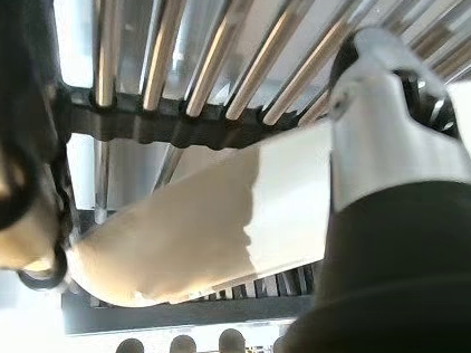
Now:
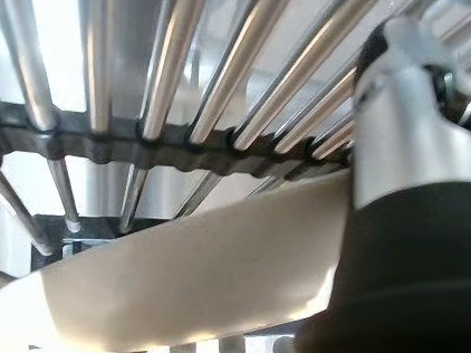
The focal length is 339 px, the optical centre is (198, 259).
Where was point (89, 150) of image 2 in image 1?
[94, 125]
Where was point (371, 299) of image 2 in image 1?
on the gripper
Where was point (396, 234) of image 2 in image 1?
on the gripper
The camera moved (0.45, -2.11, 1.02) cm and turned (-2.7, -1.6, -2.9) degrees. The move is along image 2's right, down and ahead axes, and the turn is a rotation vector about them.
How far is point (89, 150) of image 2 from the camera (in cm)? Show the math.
In image 1: (94, 125)
Lens distortion: small
Corrected for the turn = (94, 125) rotated by (2.7, 1.6, 2.9) degrees = (110, 102)
Shift in y = 102 - 150 = -48 px
Pixels from centre = 102 - 259 = -157 px
Depth = (focal length * move down - pixels from centre * move ahead) / shift = (339 * (-2.11) - (-157) * 1.02) / (-48) = (-715.29 - (-160.14)) / (-48) = -555.15 / (-48) = 11.6 cm
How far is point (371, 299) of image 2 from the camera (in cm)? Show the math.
In image 1: it moves with the camera, so can't triangulate
Depth by eye: about 4.9 cm
